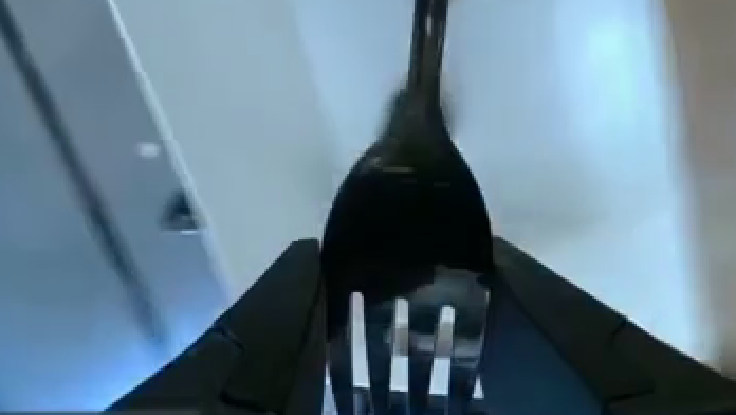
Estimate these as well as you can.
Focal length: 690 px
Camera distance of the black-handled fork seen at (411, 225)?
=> Looks like 3.9 in.
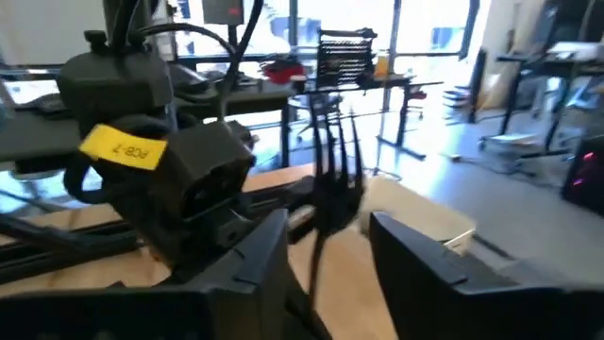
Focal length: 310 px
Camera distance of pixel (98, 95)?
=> Looks like 6.9 in.
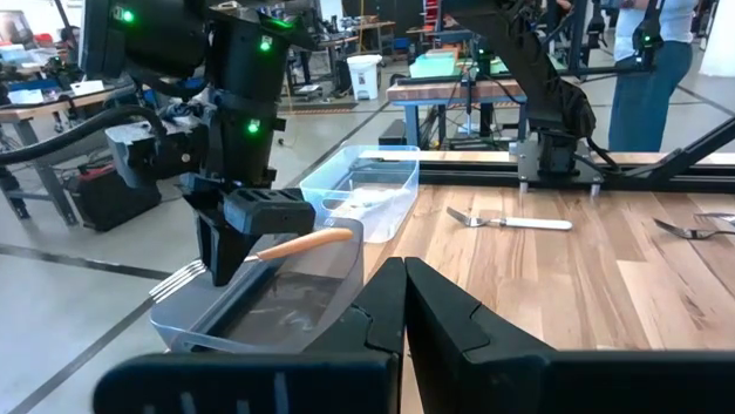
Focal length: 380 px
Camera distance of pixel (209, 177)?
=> Looks like 11.2 in.
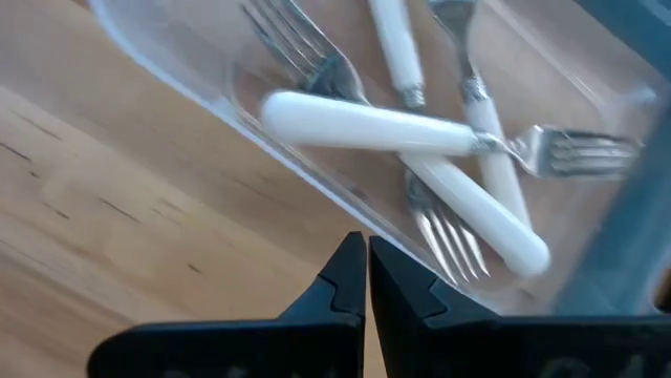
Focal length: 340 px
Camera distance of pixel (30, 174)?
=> Looks like 5.4 in.
